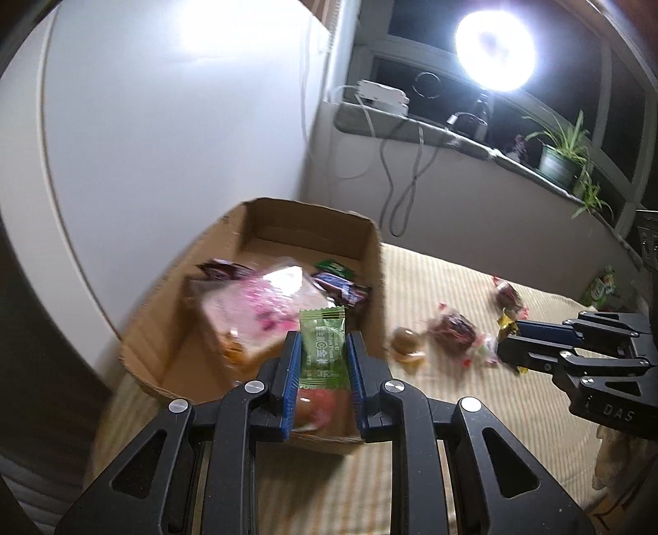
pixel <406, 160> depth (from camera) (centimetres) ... 57.5
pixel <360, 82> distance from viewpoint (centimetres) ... 53.0
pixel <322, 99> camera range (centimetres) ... 53.5
